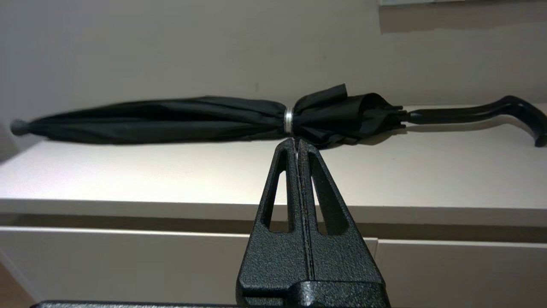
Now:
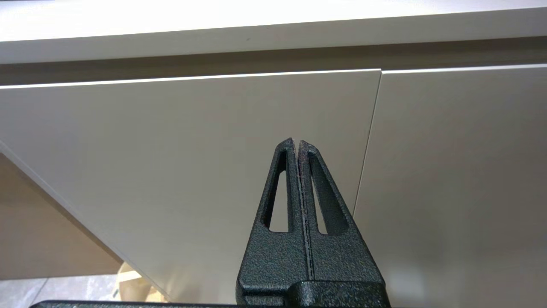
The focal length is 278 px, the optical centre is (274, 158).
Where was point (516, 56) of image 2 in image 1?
[492, 238]
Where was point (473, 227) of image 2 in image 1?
out of view
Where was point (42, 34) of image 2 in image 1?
[86, 191]
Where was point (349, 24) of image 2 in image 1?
[348, 209]
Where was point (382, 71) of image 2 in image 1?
[378, 240]
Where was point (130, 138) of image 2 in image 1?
[143, 273]
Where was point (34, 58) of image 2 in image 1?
[74, 210]
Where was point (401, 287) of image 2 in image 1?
out of view
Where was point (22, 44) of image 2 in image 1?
[68, 201]
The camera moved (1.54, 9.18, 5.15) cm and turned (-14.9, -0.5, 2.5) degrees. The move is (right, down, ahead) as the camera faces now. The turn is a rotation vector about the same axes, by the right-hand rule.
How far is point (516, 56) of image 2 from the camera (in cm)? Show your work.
Same point in image 1: (492, 238)
Lens distortion: small
With the camera's turn undone = (492, 238) rotated by (14.9, 0.5, -2.5) degrees = (490, 155)
Disparity in y = 155 - 56 = 99 px
Pixels from centre = 155 - 158 = -3 px
Depth = (focal length * move down - pixels from centre * move ahead) / disparity = (278 * 9.18 - (-3) * 5.15) / 99 = (2552.04 - (-15.45)) / 99 = 2567.49 / 99 = 25.9 cm
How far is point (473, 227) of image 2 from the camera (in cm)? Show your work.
Same point in image 1: out of view, so can't triangulate
Depth by eye ~ 46.1 cm
